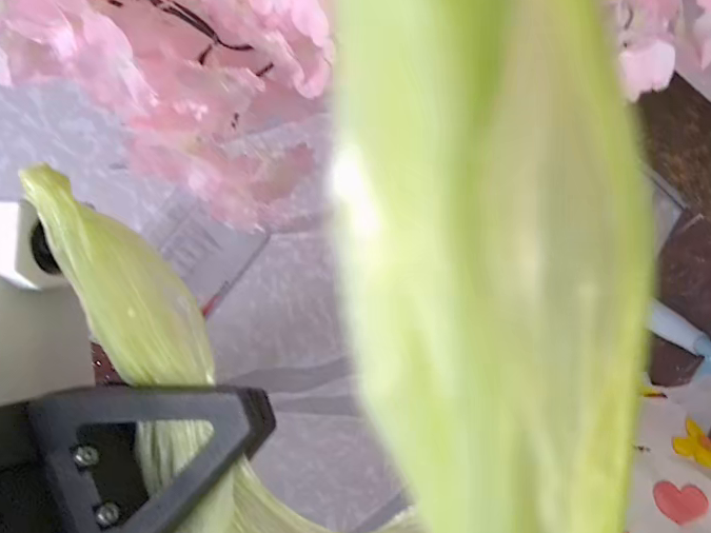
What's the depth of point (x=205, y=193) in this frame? About 44.6 cm
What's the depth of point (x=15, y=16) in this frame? About 42.6 cm
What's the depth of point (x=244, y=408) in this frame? About 26.8 cm
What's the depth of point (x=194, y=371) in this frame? About 29.0 cm
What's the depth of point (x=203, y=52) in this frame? About 43.2 cm
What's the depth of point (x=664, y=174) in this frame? About 42.2 cm
